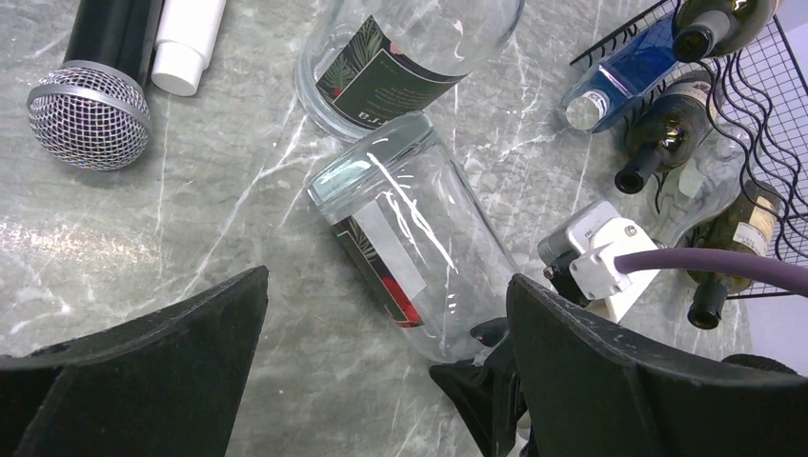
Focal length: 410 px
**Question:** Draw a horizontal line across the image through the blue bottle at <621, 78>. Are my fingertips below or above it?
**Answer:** Below.

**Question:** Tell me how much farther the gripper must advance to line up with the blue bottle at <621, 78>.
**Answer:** ~30.8 cm.

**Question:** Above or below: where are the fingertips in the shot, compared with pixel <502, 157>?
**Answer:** Below.

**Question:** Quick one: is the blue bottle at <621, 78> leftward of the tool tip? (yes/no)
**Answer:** No.

